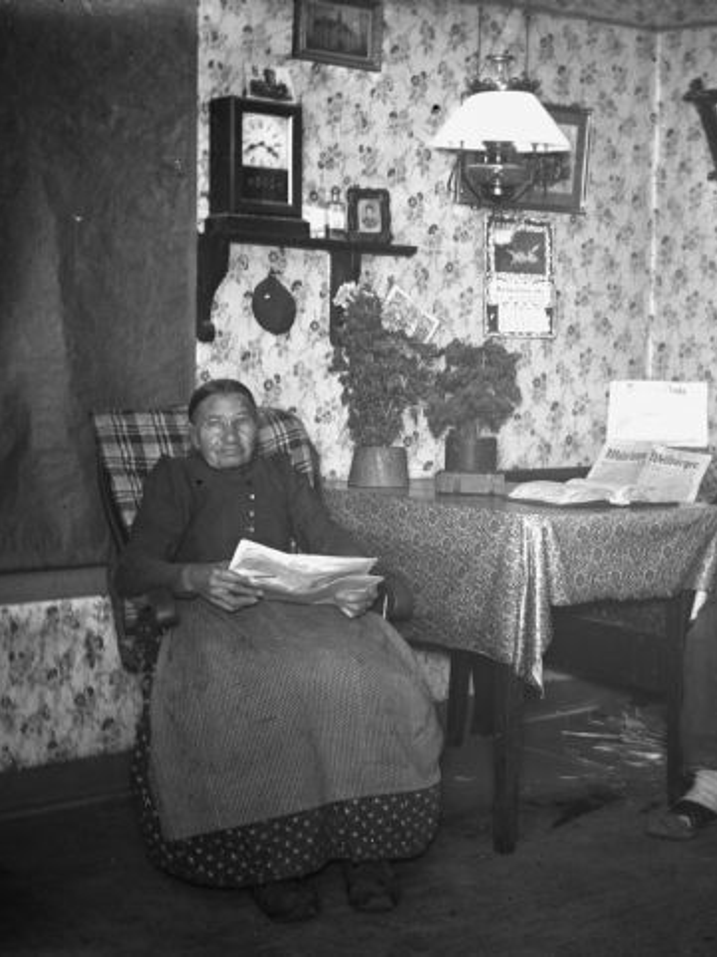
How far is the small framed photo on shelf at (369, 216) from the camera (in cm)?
515.6
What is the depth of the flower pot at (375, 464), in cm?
473.4
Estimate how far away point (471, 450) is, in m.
4.67
